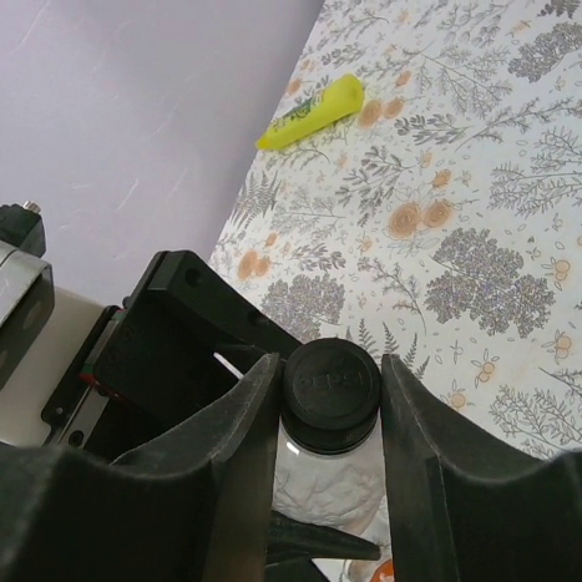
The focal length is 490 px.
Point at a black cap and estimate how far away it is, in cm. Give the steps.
Position in the image: (332, 376)
Endpoints: (328, 454), (334, 340)
Size in the image = √((334 − 328)² + (454 − 340)²) = 114 px
Actual size ≈ 3.3 cm
Distance = focal length × actual size / size in the image = 490 × 3.3 / 114 = 14.2 cm
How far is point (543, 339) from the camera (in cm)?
36.3
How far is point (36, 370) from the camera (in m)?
0.167
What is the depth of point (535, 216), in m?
0.400
